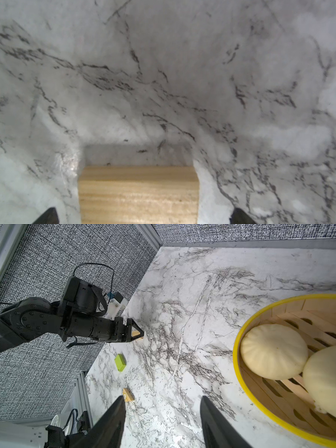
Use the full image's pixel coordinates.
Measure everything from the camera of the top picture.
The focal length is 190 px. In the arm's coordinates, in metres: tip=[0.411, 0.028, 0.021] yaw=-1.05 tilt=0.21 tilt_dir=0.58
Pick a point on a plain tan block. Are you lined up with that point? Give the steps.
Plain tan block: pixel (138, 198)
Where the gripper would land: (141, 214)
Gap right in the picture ~ -0.001 m
Gap up in the picture ~ 0.009 m
Picture right, in the arm's axes = (cos(yaw), sin(yaw)) = (cos(-1.05), sin(-1.05)) = (0.498, -0.867)
Picture up, in the arm's axes = (-sin(yaw), cos(yaw)) = (0.867, 0.498)
Move = gap right * picture right + gap up * picture up = -0.001 * (0.498, -0.867) + 0.009 * (0.867, 0.498) = (0.007, 0.005) m
Target = tip + move = (0.411, 0.028) + (0.007, 0.005) = (0.418, 0.033) m
Distance to move = sqrt(0.007**2 + 0.005**2) = 0.009 m
Lined up (within 0.02 m)? 0.009 < 0.02, so yes
